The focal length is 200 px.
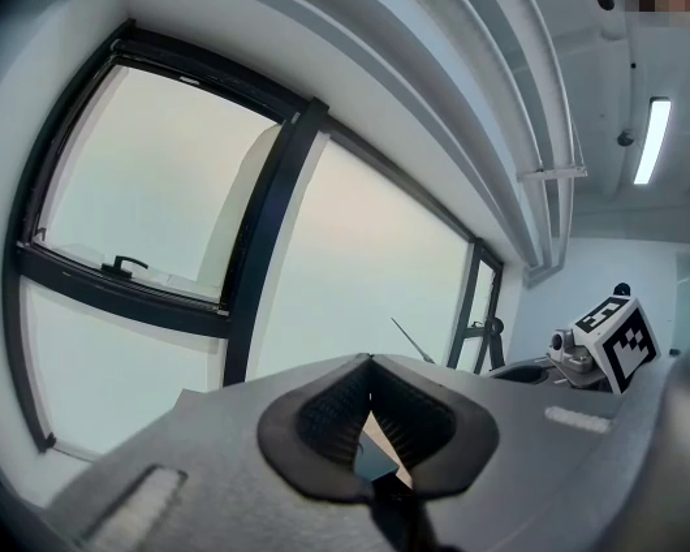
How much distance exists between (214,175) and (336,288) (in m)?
0.654

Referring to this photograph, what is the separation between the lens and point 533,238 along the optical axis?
153.3 centimetres

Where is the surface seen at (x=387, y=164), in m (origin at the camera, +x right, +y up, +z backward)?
(0.204, 0.557, -0.875)

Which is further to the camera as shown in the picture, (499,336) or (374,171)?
(499,336)

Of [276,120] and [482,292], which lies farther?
[482,292]

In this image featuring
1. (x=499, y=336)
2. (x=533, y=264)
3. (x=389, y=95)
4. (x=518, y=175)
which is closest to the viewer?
(x=389, y=95)

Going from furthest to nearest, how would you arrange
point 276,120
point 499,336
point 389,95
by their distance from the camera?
1. point 499,336
2. point 276,120
3. point 389,95

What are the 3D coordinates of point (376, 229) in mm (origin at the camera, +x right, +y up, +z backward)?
(161, 236, -969)

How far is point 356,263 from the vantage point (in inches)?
36.61

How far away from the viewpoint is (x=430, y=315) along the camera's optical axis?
1.327 m

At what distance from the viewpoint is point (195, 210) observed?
1.817 ft

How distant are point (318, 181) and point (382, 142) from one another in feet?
1.148

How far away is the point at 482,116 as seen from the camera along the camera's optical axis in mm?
609

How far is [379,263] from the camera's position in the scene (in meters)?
1.007

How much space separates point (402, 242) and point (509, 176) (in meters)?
0.846

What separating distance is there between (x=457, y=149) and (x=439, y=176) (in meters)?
0.168

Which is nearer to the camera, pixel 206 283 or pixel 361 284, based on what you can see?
pixel 206 283

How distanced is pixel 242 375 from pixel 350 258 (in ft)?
2.110

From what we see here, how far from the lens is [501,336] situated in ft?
6.061

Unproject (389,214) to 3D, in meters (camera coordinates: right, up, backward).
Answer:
(0.239, 0.333, -1.003)

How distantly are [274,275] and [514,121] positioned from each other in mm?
1210

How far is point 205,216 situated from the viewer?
0.573 metres

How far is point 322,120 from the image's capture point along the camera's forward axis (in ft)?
2.078
